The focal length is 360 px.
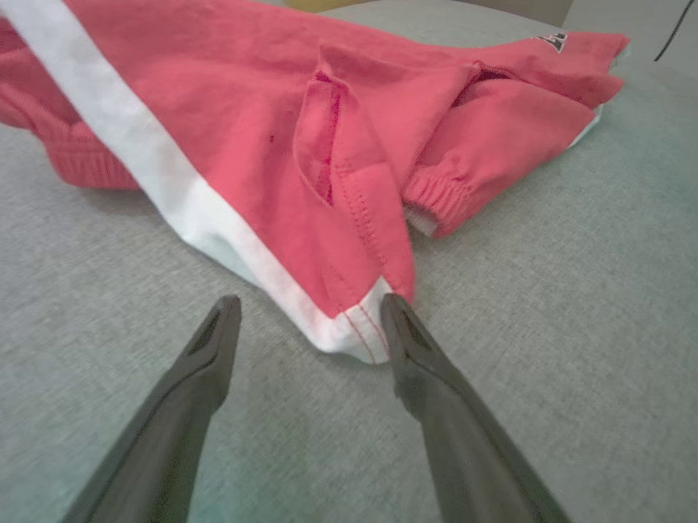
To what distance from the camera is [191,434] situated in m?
0.067

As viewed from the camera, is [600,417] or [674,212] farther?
[674,212]

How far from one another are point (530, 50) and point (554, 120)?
62 millimetres

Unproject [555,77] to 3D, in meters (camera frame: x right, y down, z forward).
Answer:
(0.121, -0.108, 0.223)

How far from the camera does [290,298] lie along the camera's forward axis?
0.111 m

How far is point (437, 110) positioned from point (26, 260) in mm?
176

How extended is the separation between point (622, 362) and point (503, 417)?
0.057 metres

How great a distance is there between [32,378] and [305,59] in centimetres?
16.5

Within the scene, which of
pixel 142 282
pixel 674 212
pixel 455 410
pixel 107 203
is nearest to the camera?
pixel 455 410

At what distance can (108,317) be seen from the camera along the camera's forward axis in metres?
0.106

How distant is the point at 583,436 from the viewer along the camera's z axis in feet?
0.371

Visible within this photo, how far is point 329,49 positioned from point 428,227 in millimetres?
92

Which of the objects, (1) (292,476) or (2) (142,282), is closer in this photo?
(1) (292,476)

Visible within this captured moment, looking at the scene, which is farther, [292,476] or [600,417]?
[600,417]

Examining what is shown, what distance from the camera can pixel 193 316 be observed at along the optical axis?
0.111m

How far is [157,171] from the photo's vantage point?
0.401ft

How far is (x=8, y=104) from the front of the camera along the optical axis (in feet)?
0.366

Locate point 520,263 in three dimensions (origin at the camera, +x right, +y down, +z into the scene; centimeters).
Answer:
(6.9, 0.1, 15.1)

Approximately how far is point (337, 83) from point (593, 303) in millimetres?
134

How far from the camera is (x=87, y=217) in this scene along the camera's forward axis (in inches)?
5.20

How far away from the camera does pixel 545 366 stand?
12.5 cm

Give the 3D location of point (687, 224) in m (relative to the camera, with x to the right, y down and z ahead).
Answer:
(0.177, -0.019, 0.199)

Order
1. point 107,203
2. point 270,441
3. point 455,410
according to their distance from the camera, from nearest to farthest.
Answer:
point 455,410, point 270,441, point 107,203
